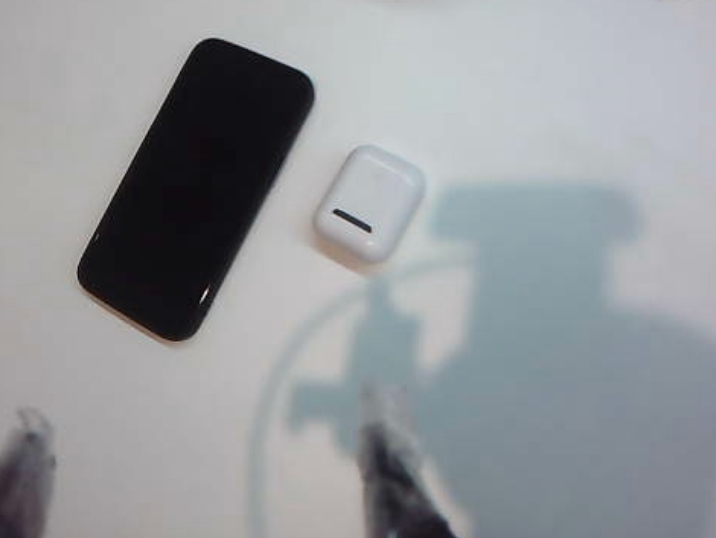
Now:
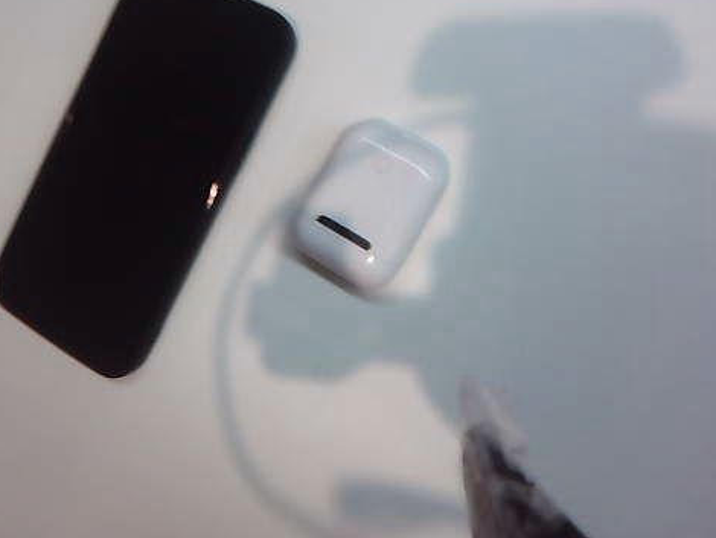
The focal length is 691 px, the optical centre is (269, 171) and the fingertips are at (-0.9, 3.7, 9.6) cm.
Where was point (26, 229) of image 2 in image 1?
[111, 227]
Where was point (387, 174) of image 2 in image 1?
[382, 180]
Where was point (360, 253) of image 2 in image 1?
[364, 235]
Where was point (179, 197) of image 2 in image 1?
[229, 204]
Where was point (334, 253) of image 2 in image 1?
[345, 235]
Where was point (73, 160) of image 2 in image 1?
[150, 175]
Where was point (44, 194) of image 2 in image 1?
[127, 199]
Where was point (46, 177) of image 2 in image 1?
[129, 187]
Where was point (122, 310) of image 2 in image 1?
[185, 286]
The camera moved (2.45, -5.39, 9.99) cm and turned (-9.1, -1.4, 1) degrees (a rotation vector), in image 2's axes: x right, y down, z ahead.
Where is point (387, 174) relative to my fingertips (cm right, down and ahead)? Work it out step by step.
Match in image 1: (382, 180)
Lens distortion: small
Corrected for the turn = (382, 180) rotated by (9.1, 1.4, -1) degrees = (400, 67)
Shift in y = 67 - 174 = -107 px
Pixels from centre = 67 - 171 = -104 px
Depth = (focal length * move down - pixels from centre * move ahead) / shift = (691 * (-5.39) - (-104) * 9.99) / (-107) = (-3724.49 - (-1038.96)) / (-107) = -2685.53 / (-107) = 25.1 cm
Right of the camera = (x - centre x) * depth / focal length = (387 - 269) * 25.1 / 691 = 4.3 cm
Down from the camera = (y - centre y) * depth / focal length = (174 - 171) * 25.1 / 691 = 0.1 cm
Offset = (right, down, depth) - fingertips = (4.3, 0.1, 25.1) - (-0.9, 3.7, 9.6) = (5.2, -3.6, 15.5) cm
Between the fingers? no
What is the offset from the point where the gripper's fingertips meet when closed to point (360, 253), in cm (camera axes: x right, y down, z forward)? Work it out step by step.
Match in image 1: (364, 235)
Lens distortion: small
Corrected for the turn = (364, 235) rotated by (9.1, 1.4, -1) degrees = (381, 123)
Shift in y = 123 - 253 = -130 px
Pixels from centre = 123 - 171 = -48 px
Depth = (focal length * move down - pixels from centre * move ahead) / shift = (691 * (-5.39) - (-48) * 9.99) / (-130) = (-3724.49 - (-479.52)) / (-130) = -3244.97 / (-130) = 25.0 cm
Right of the camera = (x - centre x) * depth / focal length = (360 - 269) * 25.0 / 691 = 3.3 cm
Down from the camera = (y - centre y) * depth / focal length = (253 - 171) * 25.0 / 691 = 3.0 cm
Offset = (right, down, depth) - fingertips = (3.3, 3.0, 25.0) - (-0.9, 3.7, 9.6) = (4.2, -0.7, 15.4) cm
Between the fingers? no
